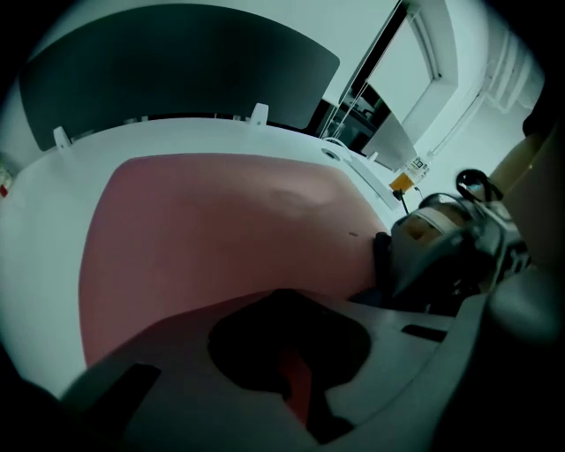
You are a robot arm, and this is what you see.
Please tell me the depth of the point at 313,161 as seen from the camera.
28.4 cm.
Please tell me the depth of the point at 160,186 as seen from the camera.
11.7 cm.
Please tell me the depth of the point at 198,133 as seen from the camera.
19.7 cm.
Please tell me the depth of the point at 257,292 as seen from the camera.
10.1 cm.
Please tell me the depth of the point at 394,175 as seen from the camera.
80.4 cm.
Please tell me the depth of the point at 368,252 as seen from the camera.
17.7 cm.
